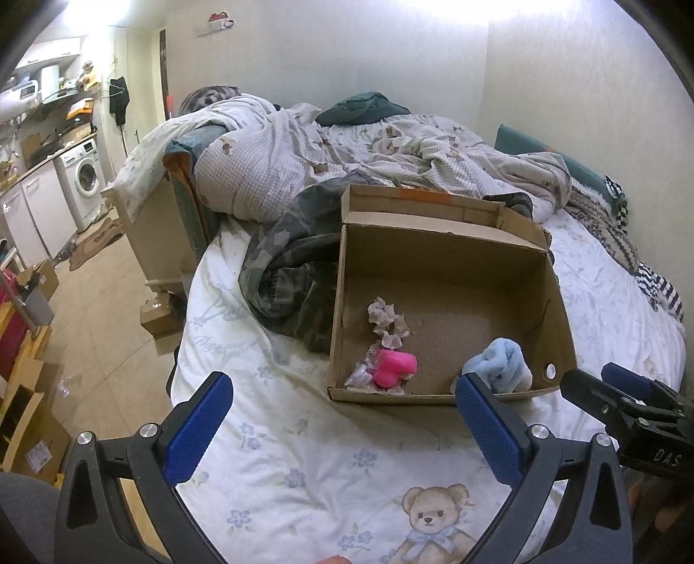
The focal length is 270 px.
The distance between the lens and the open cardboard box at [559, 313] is 25.8 cm.
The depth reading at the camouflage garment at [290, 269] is 36.4 cm.
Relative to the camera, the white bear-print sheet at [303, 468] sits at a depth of 23.0 cm.
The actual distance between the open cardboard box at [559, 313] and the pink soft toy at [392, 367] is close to 22.9 cm.
